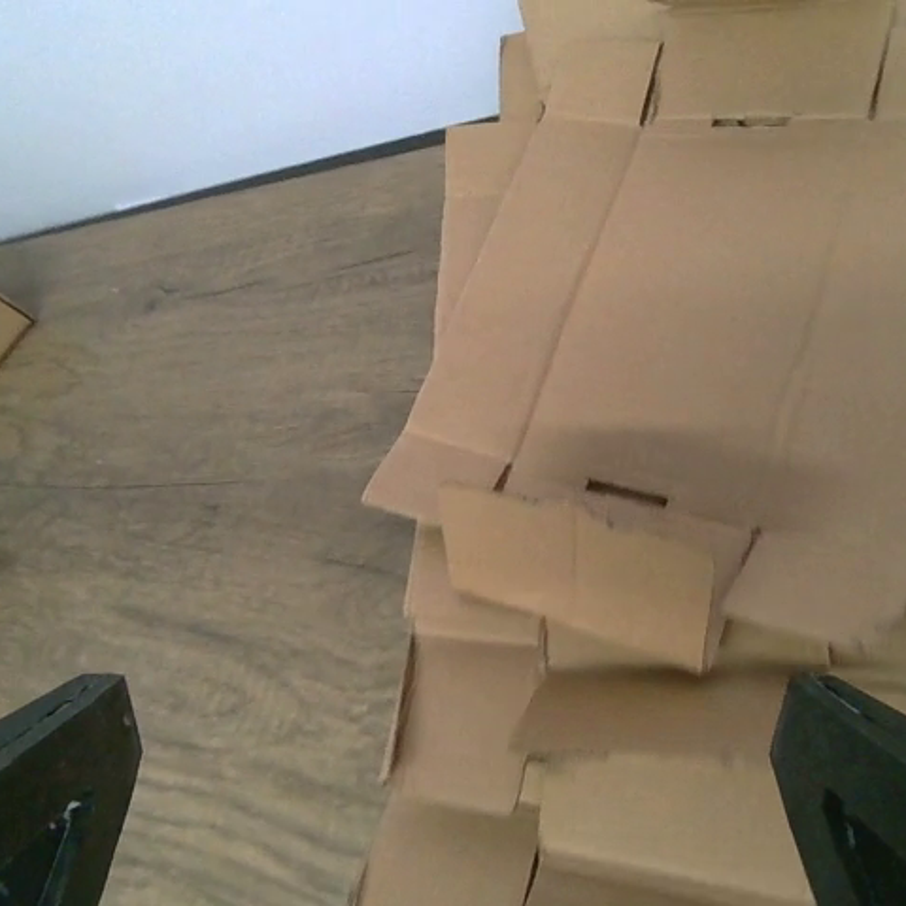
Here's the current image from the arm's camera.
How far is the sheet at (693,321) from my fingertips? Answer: roughly 22.8 centimetres
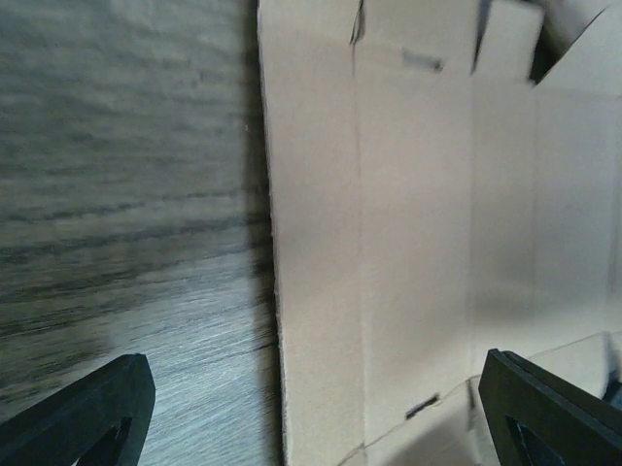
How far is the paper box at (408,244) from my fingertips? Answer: roughly 10.8 centimetres
